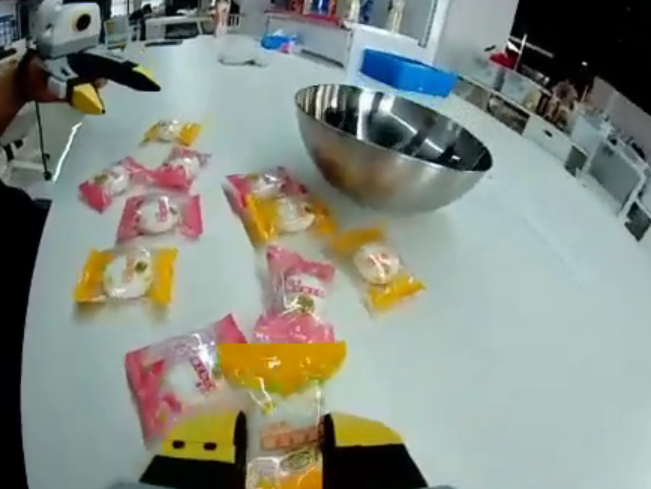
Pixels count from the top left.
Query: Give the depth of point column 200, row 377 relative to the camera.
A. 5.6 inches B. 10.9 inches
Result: A
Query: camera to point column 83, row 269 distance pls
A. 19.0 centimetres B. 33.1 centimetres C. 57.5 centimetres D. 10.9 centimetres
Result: A
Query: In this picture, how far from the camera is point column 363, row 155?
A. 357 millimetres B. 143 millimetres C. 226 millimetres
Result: C
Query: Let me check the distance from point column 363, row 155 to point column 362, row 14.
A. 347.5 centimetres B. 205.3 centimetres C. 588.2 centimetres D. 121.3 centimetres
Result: D
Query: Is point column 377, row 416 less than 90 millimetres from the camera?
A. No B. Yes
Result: A
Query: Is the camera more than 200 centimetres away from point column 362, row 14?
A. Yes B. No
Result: B
